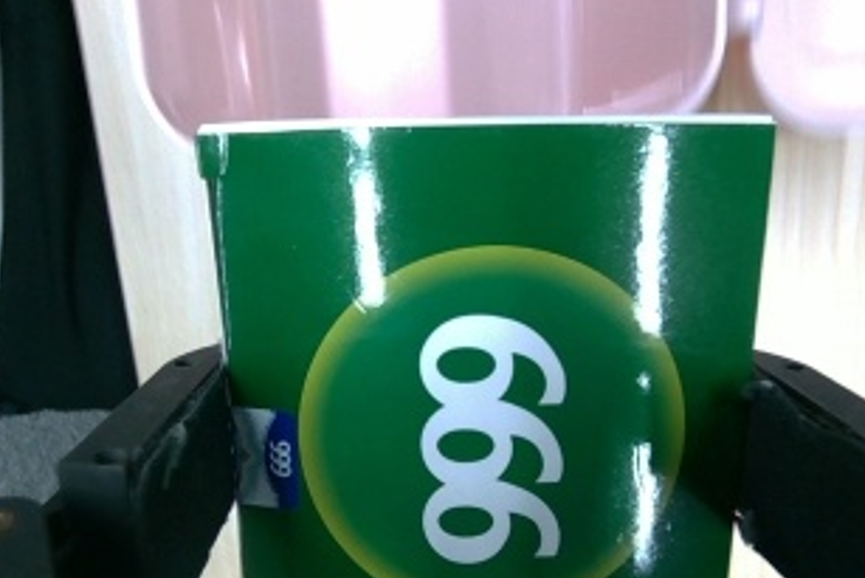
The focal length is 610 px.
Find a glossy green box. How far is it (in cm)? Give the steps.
Position in the image: (491, 277)
Edge pixels: (235, 396), (736, 396)
Size in the image = 736 - 235 = 501 px
Actual size ≈ 6.7 cm
Depth = focal length * actual size / size in the image = 610 * 6.7 / 501 = 8.2 cm
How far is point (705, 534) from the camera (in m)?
0.084
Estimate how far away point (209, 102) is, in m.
0.279
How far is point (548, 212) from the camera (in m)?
0.077
